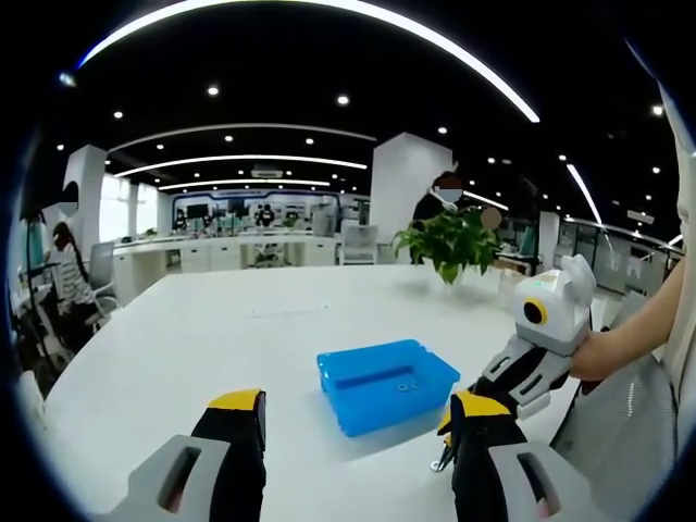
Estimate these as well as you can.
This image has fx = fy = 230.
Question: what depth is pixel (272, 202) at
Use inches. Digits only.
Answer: 191.0

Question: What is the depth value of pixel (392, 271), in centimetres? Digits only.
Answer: 117.8

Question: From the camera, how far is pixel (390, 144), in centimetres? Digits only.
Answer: 327.9

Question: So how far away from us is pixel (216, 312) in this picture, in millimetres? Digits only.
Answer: 521

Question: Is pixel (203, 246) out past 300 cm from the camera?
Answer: No.

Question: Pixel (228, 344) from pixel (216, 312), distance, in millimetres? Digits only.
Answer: 186

